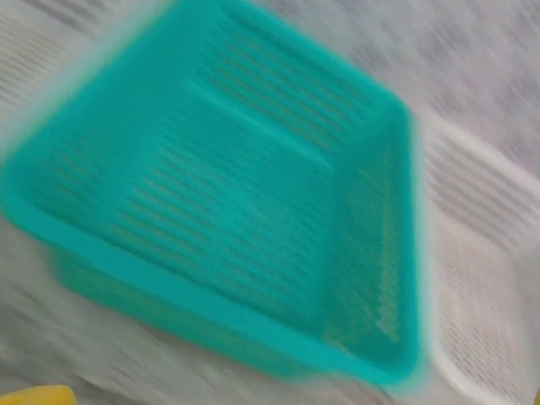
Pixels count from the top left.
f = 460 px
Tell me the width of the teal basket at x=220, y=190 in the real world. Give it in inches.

Looks like 10.0 in.

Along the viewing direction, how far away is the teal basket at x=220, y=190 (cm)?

42.3 cm from the camera.

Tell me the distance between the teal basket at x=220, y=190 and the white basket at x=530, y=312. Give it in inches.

About 15.3 in apart.

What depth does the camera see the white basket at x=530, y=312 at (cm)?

Looks like 53.6 cm.

